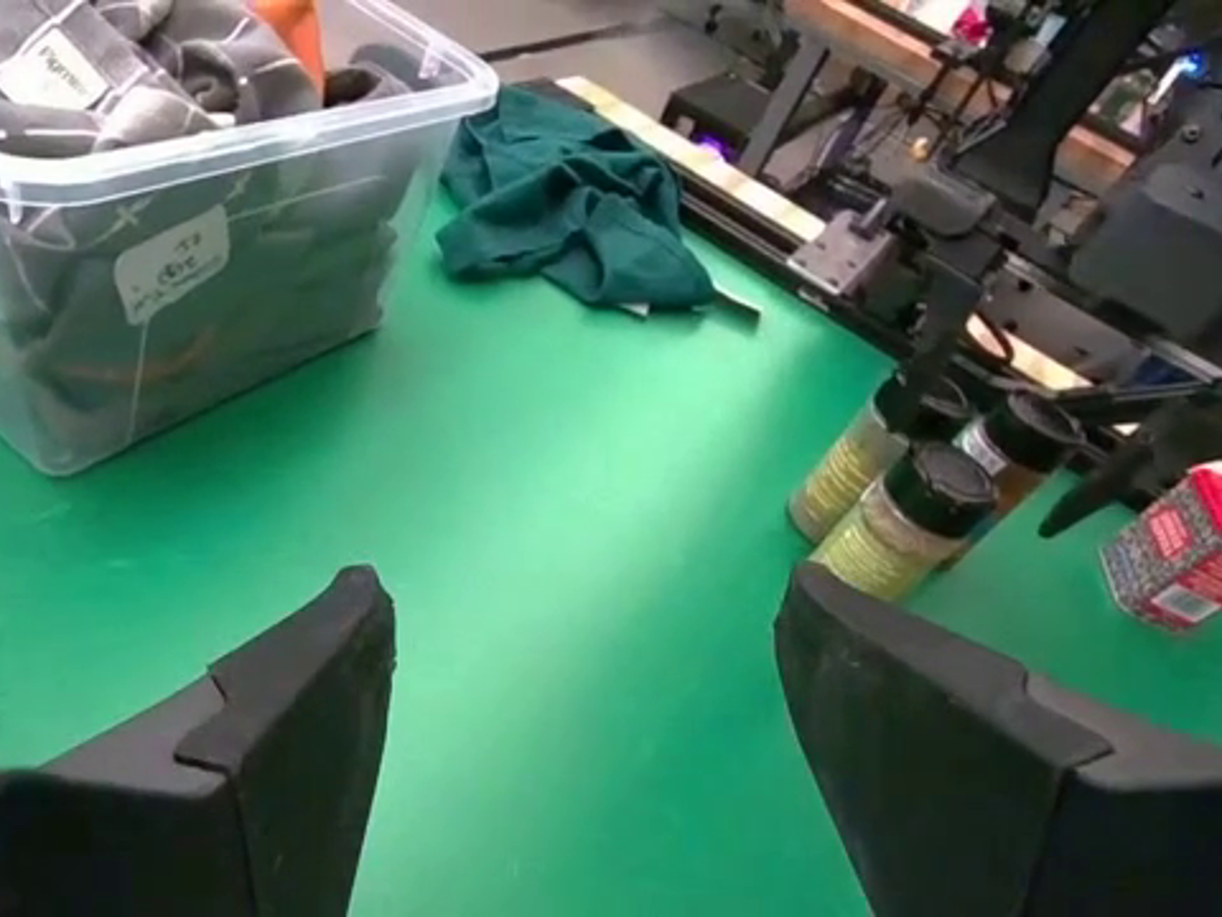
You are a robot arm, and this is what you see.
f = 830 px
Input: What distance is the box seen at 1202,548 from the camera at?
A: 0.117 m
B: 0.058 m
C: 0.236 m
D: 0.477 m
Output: D: 0.477 m
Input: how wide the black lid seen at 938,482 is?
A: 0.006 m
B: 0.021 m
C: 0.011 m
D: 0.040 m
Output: D: 0.040 m
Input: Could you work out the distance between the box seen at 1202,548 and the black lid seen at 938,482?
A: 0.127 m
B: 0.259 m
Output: B: 0.259 m
